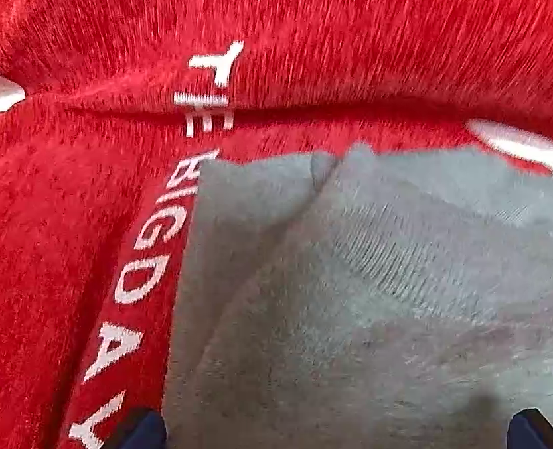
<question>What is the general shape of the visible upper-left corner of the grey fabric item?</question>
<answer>Roughly a right angle</answer>
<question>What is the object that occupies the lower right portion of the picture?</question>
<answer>A grey knitted cloth item</answer>
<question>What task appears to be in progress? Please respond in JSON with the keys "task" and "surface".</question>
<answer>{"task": "handling or folding a fabric item", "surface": "red fuzzy fabric with white lettering"}</answer>
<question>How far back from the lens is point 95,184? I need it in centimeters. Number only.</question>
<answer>24.5</answer>
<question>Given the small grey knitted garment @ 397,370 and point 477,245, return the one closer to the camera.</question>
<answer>small grey knitted garment @ 397,370</answer>
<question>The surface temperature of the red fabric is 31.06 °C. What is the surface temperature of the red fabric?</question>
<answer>The surface temperature of the red fabric is 31.06 °C.</answer>
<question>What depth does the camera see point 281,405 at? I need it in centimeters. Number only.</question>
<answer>12.1</answer>
